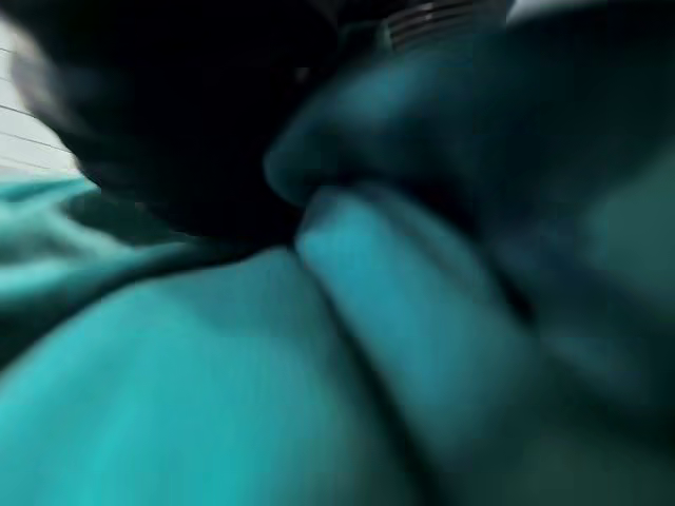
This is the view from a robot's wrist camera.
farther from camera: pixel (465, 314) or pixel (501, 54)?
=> Pixel (465, 314)
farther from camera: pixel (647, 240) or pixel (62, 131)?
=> Pixel (62, 131)
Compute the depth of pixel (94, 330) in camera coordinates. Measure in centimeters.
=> 4.5 cm
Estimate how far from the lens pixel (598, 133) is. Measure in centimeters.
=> 4.9 cm
